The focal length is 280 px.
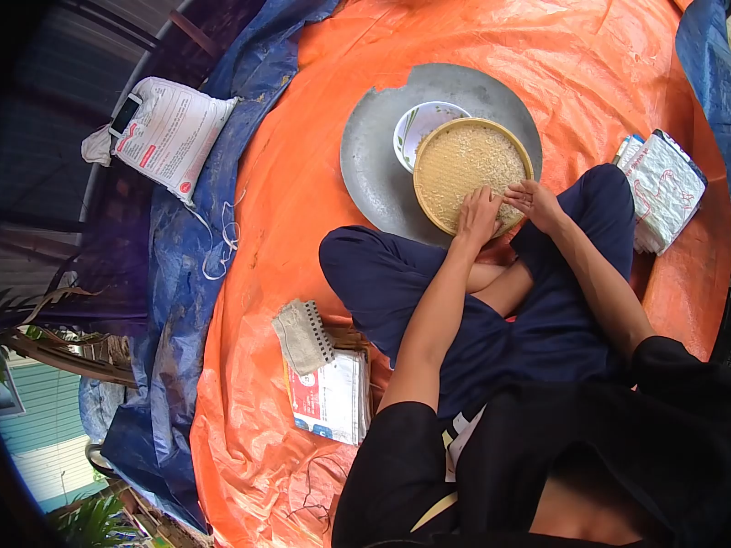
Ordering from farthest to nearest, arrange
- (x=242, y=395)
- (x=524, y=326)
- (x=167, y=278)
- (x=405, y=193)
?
(x=167, y=278) > (x=242, y=395) > (x=405, y=193) > (x=524, y=326)

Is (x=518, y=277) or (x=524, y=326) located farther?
(x=518, y=277)

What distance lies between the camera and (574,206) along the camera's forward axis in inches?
16.21

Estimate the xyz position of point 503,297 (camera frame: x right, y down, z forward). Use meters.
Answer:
(0.264, 0.046, 0.495)

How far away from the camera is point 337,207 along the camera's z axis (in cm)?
70.9

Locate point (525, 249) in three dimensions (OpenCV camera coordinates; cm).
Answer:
(32.9, -5.1, 51.3)

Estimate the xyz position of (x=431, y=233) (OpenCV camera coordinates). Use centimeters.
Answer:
(15.7, -9.7, 65.7)

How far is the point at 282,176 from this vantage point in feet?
2.543

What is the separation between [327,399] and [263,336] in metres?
0.275

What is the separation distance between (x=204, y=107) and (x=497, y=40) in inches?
38.19

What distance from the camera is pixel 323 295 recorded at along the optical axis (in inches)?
27.97

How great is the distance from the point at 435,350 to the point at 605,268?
0.301m

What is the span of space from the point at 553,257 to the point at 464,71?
0.511 m

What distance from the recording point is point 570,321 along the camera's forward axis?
14.33 inches

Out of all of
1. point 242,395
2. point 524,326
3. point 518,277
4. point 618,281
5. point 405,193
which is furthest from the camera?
point 242,395

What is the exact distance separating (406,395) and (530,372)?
0.184 m

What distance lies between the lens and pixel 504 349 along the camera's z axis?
1.265ft

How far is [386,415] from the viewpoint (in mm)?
275

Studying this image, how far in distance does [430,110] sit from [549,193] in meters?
0.347

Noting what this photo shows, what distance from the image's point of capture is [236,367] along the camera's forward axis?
815 millimetres

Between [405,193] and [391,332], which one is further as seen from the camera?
[405,193]

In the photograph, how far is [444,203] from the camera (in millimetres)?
580

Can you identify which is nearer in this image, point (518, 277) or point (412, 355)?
point (412, 355)
